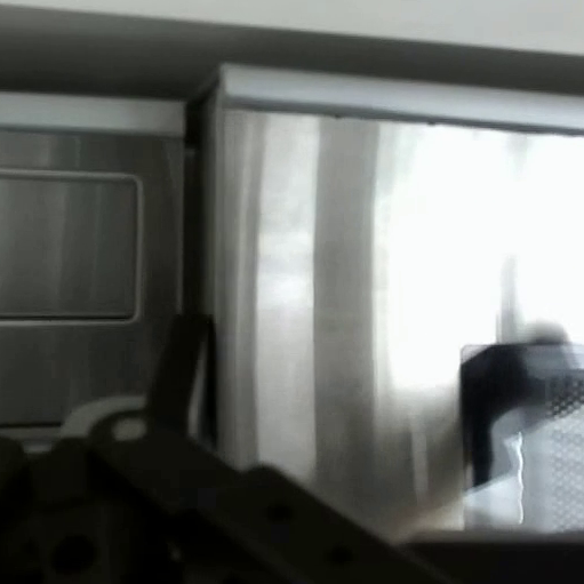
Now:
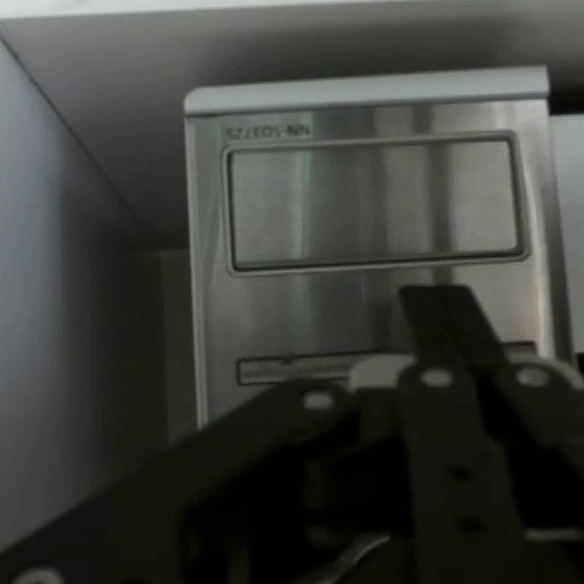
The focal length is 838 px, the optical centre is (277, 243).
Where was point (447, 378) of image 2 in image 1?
on the gripper
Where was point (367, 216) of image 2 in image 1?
out of view
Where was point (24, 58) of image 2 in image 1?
out of view
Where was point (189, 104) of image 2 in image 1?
out of view
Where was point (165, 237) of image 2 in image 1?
out of view
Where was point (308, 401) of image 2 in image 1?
on the gripper
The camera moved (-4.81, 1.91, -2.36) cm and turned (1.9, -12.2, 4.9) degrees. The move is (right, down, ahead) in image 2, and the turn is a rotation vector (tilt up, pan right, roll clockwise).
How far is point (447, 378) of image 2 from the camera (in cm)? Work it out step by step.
In image 1: it moves with the camera, so can't triangulate
Estimated depth ~ 12.7 cm
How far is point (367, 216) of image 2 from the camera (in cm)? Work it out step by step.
In image 1: out of view, so can't triangulate
Estimated depth ~ 19.2 cm
